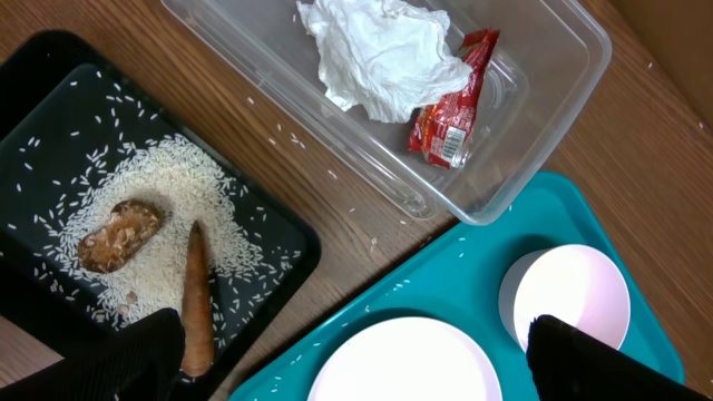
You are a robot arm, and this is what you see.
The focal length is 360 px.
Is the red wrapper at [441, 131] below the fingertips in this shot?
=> No
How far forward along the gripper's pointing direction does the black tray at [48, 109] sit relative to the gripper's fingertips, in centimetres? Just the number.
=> 22.4
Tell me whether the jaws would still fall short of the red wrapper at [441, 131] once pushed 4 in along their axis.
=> Yes
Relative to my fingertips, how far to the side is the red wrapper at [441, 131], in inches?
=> right 3.0
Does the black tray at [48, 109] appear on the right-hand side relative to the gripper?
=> No
